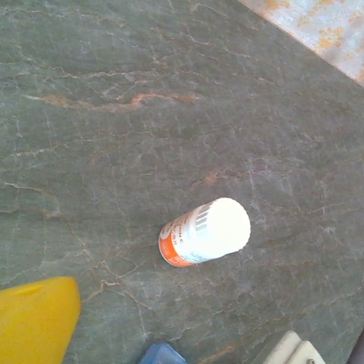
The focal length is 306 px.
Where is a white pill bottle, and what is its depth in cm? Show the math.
Position in the image: (204, 232)
Edge pixels: (194, 209), (214, 258)
Size in the image = √((214 − 194)² + (258 − 209)²) = 53 px
Real size ≈ 4.1 cm
Distance from the camera = focal length × real size ÷ size in the image = 306 × 4.1 ÷ 53 = 23.7 cm
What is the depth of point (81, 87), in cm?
28.5
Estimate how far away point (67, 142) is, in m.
0.260
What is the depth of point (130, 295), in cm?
24.7
